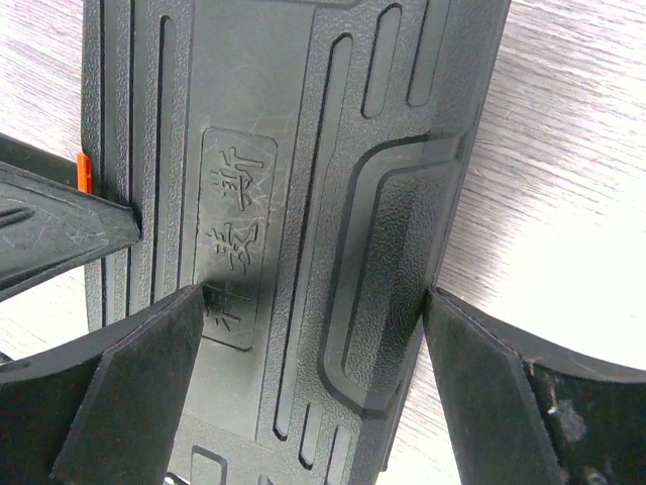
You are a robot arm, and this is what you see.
### What's the sideways correction so the jaws line up with the lid near 273,202? Tell me briefly.
It comes to 1.2 centimeters to the left.

### What's the forward offset of the lid near 273,202 from the fingertips along the tool axis? Tell me briefly.
1.0 centimeters ahead.

